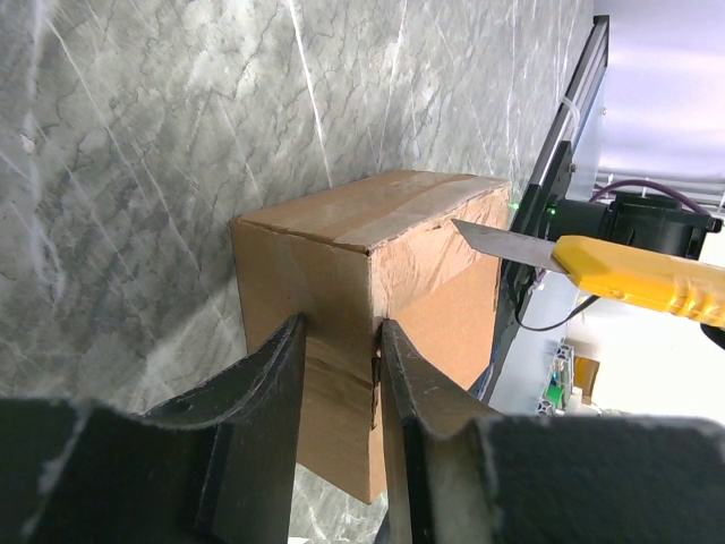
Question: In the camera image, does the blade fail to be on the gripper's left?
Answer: Yes

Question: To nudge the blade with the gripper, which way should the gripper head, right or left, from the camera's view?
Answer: Right

